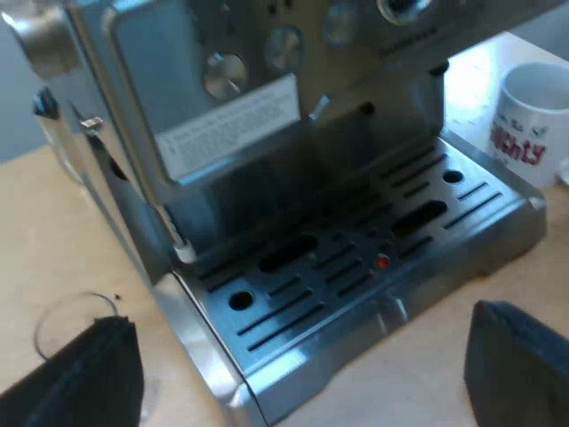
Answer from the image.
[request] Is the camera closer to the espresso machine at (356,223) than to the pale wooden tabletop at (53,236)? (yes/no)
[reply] yes
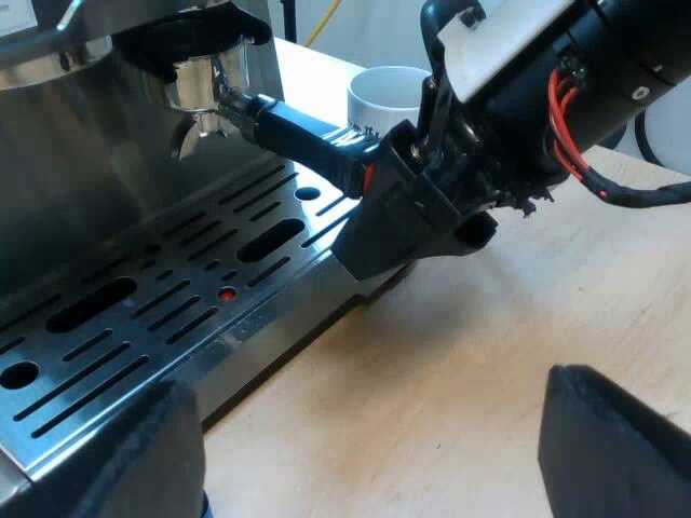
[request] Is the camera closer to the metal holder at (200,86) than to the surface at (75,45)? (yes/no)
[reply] no
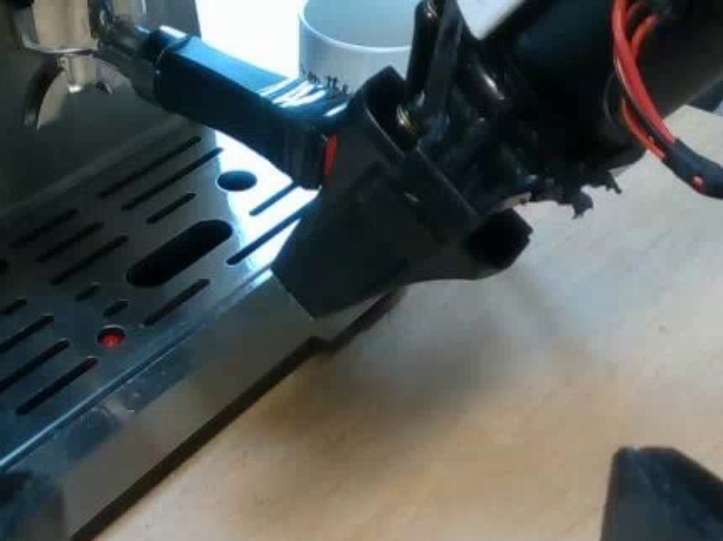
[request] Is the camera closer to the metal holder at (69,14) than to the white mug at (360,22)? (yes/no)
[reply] yes
